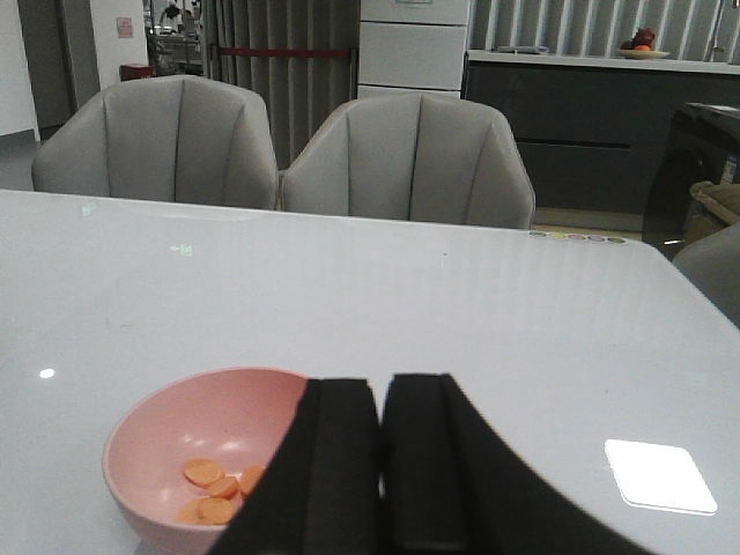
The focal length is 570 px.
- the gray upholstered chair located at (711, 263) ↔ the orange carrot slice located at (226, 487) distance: 0.643 m
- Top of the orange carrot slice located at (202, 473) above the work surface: 0.016 m
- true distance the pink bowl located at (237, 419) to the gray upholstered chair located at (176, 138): 0.957 m
